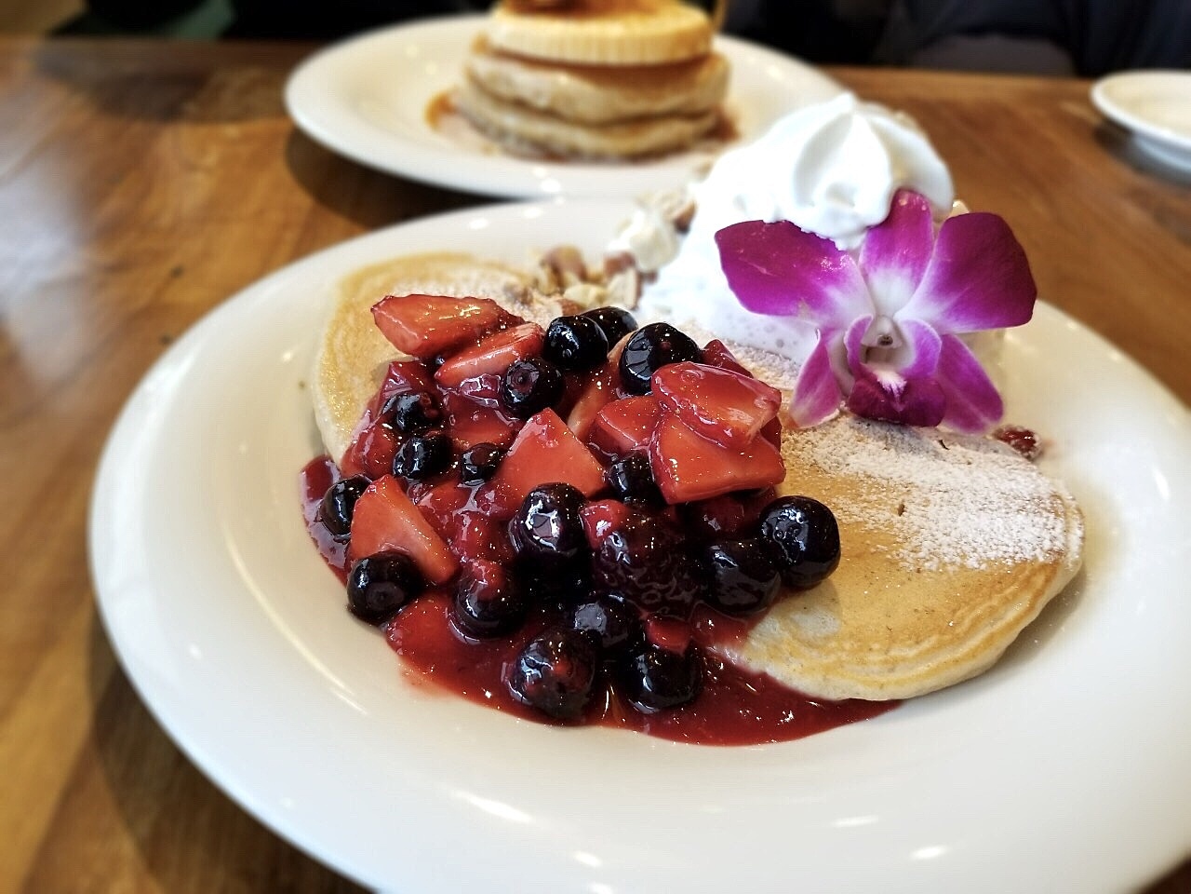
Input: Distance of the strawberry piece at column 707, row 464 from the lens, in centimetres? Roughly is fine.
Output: 25 centimetres
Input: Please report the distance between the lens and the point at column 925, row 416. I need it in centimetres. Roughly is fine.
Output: 31 centimetres
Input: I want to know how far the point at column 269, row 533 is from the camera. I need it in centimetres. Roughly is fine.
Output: 27 centimetres
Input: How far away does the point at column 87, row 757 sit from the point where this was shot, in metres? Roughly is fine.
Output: 0.26 metres
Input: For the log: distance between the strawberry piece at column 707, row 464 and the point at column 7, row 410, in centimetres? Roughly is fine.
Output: 22 centimetres
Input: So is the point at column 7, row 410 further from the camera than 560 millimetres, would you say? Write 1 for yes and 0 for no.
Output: 0
